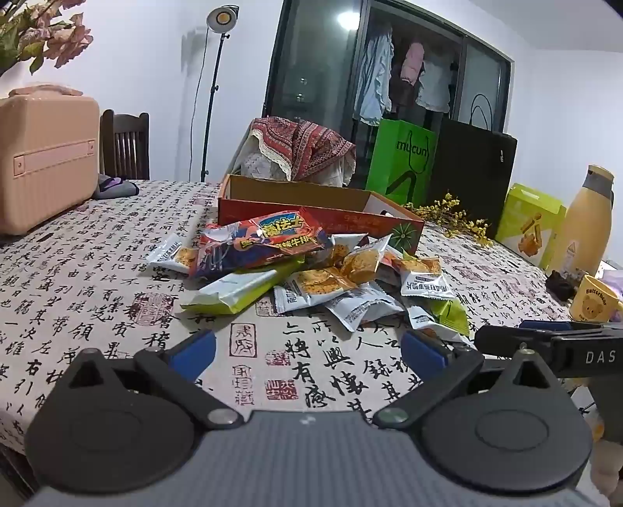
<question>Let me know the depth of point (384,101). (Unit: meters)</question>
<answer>Roughly 2.50m from the viewpoint.</answer>
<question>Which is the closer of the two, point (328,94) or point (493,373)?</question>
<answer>Should be point (493,373).</answer>
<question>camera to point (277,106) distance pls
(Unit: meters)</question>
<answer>1.99m from the camera.</answer>
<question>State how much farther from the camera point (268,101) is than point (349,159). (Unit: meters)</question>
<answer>It's 0.48m deeper.</answer>
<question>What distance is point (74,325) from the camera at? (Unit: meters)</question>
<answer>It's about 0.20m away.</answer>
